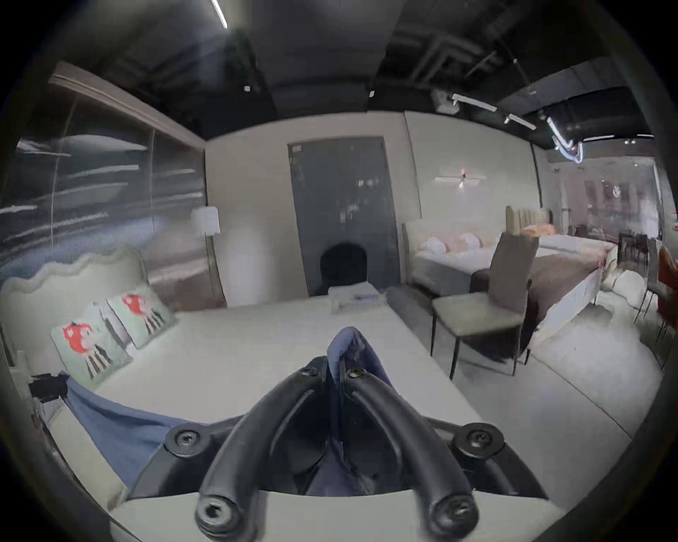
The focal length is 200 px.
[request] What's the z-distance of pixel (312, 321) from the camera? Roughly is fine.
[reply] Approximately 100 cm
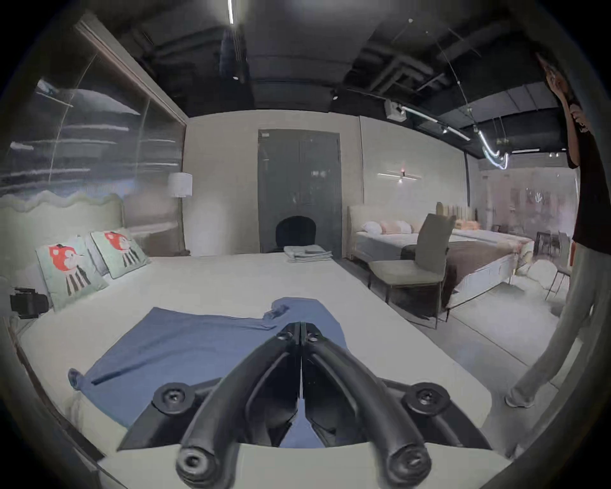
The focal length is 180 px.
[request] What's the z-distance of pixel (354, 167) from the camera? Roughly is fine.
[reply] Approximately 307 cm
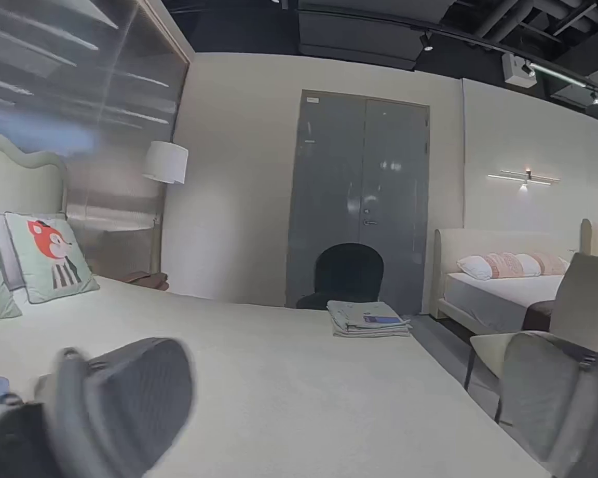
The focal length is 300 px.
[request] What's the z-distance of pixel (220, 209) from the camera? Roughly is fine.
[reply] Approximately 301 cm
